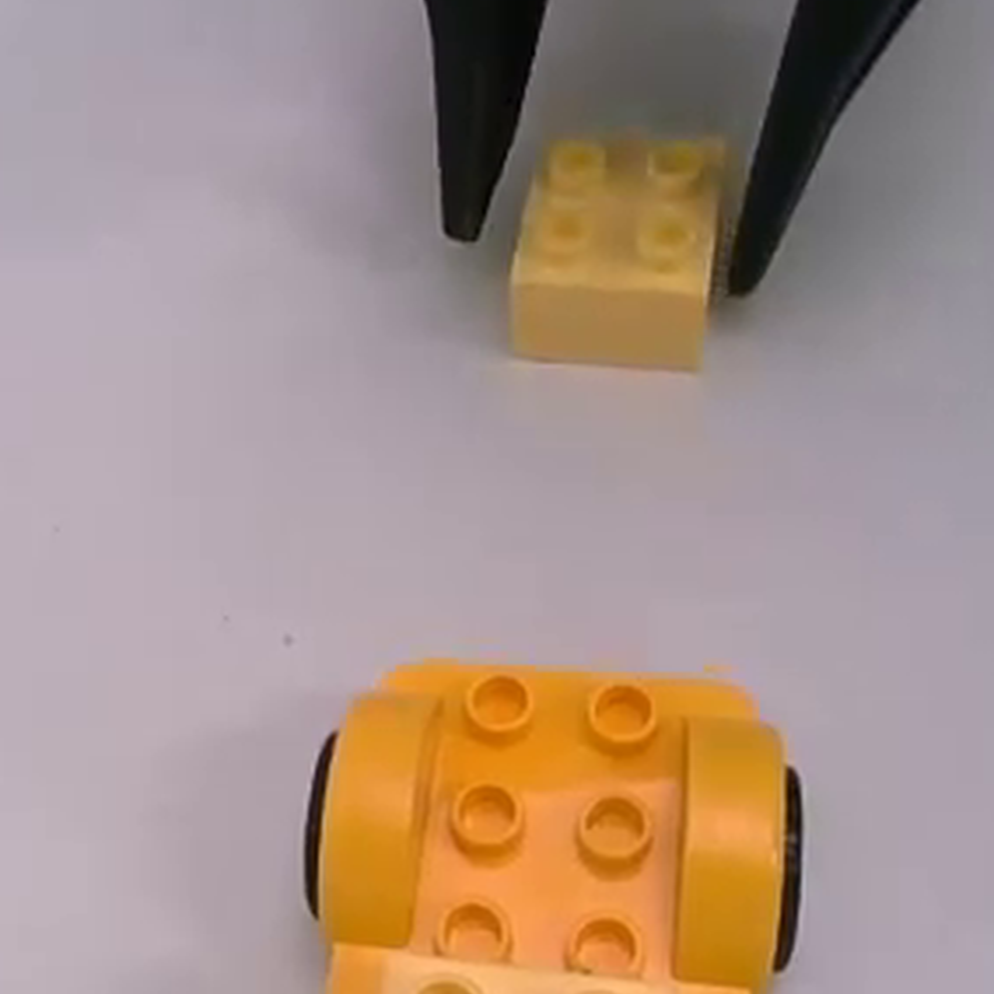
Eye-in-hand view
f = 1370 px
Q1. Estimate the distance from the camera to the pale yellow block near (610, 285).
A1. The camera is separated from the pale yellow block near (610, 285) by 220 millimeters.

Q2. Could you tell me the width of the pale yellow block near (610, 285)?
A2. The width across the pale yellow block near (610, 285) works out to 31 millimeters.

